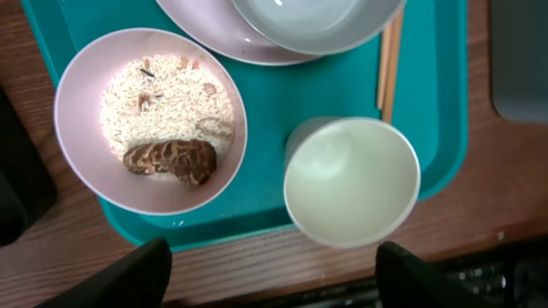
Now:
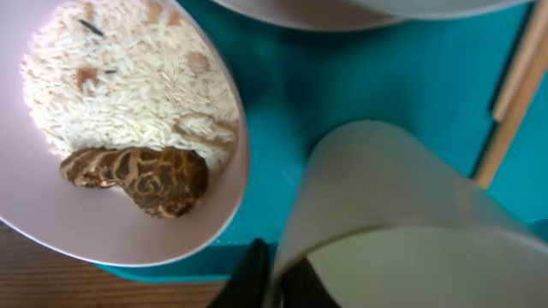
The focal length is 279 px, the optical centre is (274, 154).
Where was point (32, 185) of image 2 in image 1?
[105, 171]
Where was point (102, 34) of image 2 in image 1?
[153, 76]
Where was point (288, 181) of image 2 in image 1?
[267, 161]
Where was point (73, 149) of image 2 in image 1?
[128, 148]
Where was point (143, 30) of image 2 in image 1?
[178, 72]
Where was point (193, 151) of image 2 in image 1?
[208, 142]
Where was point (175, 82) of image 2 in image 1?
[197, 100]
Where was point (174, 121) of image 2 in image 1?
[197, 122]
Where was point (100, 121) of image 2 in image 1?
[151, 126]
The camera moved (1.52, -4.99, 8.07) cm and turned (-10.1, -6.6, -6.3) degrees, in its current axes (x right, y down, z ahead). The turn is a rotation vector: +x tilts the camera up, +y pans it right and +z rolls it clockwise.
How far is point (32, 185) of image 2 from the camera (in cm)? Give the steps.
Same point in image 1: (105, 171)
Lens distortion: small
Corrected for the turn = (105, 171) rotated by (10.1, 6.6, 6.3) degrees = (147, 106)
Shift in x = 147 - 32 = 115 px
Pixels from centre = 147 - 274 = -127 px
Depth = (focal length * move right - pixels from centre * move ahead) / shift = (279 * 1.52 - (-127) * 8.07) / 115 = (424.08 - (-1024.89)) / 115 = 1448.97 / 115 = 12.6 cm
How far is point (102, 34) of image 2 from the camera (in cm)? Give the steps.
Same point in image 1: (153, 76)
Lens distortion: small
Corrected for the turn = (153, 76) rotated by (10.1, 6.6, 6.3) degrees = (195, 12)
Shift in x = 195 - 102 = 93 px
Pixels from centre = 195 - 274 = -79 px
Depth = (focal length * move right - pixels from centre * move ahead) / shift = (279 * 1.52 - (-79) * 8.07) / 93 = (424.08 - (-637.53)) / 93 = 1061.61 / 93 = 11.4 cm
